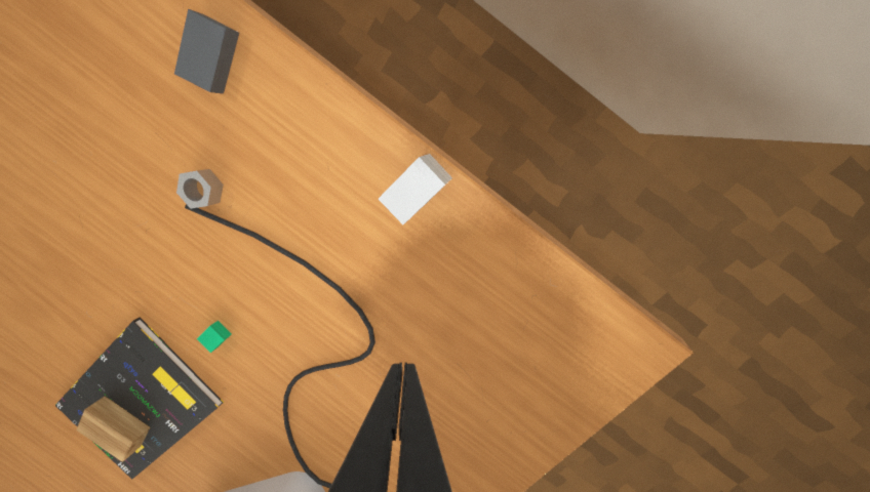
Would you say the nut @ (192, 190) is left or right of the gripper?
Left, no doubt.
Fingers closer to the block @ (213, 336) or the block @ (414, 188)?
Go with the block @ (414, 188).
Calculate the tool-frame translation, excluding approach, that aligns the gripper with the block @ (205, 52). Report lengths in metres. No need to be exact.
Just 0.17 m left and 0.11 m up.
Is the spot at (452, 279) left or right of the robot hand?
Hmm, right.
